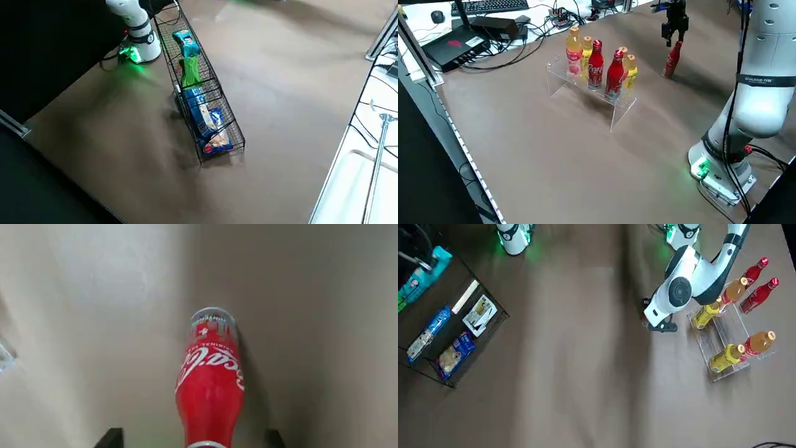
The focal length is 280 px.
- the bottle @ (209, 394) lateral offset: 0.3 inches right
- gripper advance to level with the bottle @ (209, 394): 1.3 inches
